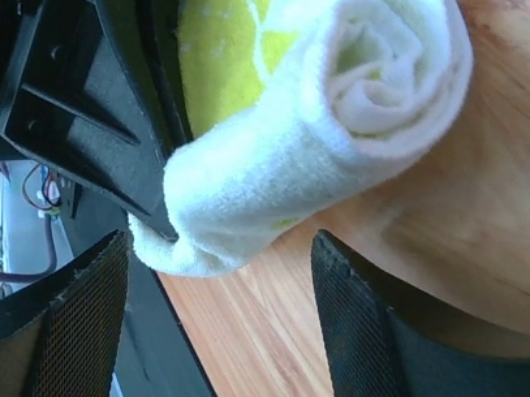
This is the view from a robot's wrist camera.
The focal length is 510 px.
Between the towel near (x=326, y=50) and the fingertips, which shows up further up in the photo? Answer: the towel near (x=326, y=50)
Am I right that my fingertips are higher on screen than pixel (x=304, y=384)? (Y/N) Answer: Y
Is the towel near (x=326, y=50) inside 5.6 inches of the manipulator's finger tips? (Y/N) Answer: Y
